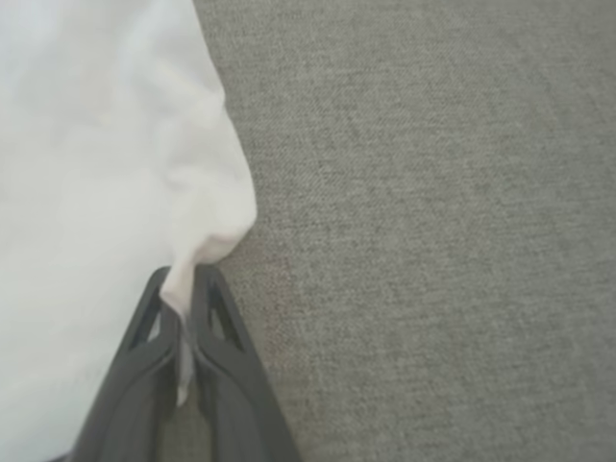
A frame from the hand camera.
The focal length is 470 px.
The distance from the camera to the surface at (590, 316) comes out to 11.9 cm.
Comparing the surface at (252, 11) with the surface at (185, 57), the object at greater depth is the surface at (252, 11).
Looking through the camera, the surface at (320, 182) is about 12.4 cm away.
The z-distance from the camera to the surface at (406, 63) is 15.3 cm.
